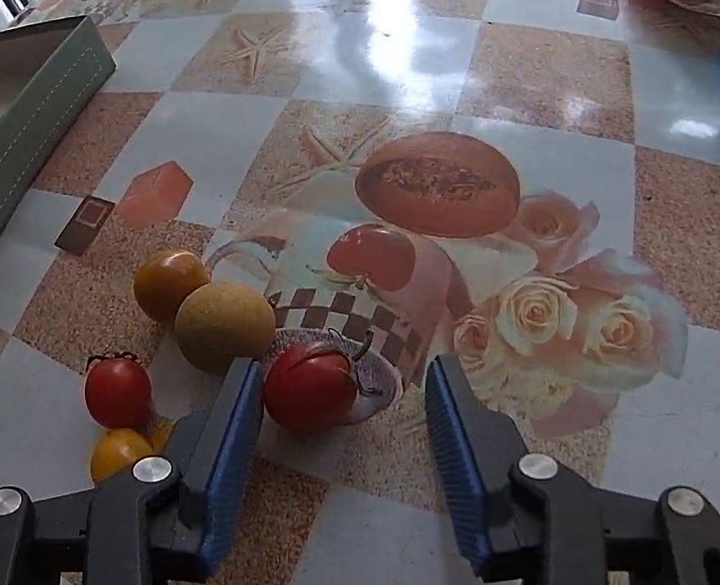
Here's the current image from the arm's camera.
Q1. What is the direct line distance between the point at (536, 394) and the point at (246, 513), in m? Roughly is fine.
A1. ~0.08 metres

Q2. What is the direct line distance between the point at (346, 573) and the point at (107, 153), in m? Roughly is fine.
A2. ~0.19 metres

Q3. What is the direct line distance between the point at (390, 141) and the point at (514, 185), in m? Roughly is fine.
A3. ~0.05 metres

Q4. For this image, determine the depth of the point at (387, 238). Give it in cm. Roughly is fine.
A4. Depth: 15 centimetres.

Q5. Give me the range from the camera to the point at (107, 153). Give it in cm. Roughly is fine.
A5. I'd say 20 centimetres.

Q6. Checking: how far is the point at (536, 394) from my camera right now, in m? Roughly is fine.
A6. Close to 0.12 metres.

